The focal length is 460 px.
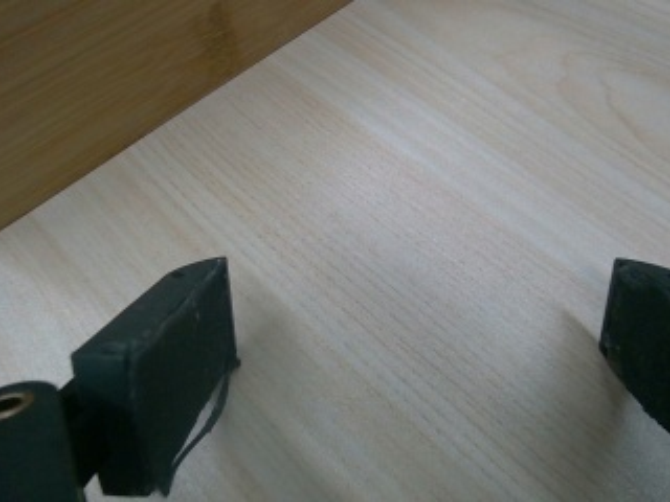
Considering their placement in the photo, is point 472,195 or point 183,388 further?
point 472,195

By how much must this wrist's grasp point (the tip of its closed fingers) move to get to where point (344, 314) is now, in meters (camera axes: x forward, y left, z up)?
(0.020, 0.016, -0.012)

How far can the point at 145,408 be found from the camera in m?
0.067

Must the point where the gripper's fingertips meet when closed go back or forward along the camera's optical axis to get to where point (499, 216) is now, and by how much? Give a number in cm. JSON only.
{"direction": "forward", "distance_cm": 2.9}

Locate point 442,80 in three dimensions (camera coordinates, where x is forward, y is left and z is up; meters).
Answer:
(0.172, -0.042, 0.066)

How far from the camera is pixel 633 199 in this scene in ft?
0.448

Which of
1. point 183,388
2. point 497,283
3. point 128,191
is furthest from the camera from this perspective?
point 128,191

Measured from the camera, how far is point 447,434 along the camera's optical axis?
0.368 ft

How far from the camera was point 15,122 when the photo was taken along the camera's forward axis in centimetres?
14.9

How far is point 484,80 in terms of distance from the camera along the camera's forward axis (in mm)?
170

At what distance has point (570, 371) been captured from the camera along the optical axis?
11.5cm

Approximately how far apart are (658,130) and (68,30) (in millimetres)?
194

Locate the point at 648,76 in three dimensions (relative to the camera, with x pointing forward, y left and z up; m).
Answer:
(0.161, -0.118, 0.066)

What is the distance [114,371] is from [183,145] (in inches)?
4.92

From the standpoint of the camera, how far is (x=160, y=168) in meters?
0.169

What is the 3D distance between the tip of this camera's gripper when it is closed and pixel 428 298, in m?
0.022

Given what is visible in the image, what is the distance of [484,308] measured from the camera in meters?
0.127

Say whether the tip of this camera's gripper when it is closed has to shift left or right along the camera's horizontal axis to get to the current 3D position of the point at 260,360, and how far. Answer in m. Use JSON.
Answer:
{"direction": "left", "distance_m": 0.039}

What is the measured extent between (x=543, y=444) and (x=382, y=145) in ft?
0.347

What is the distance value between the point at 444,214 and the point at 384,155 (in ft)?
0.103

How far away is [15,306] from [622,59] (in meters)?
0.230

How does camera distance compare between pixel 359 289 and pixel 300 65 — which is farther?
pixel 300 65

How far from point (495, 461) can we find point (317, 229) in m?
0.083

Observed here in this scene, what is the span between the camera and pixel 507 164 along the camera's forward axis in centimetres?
14.9

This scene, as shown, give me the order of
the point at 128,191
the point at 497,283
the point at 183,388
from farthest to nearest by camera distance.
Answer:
the point at 128,191
the point at 497,283
the point at 183,388

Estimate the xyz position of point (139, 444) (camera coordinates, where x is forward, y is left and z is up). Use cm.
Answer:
(6.6, 2.7, -2.7)
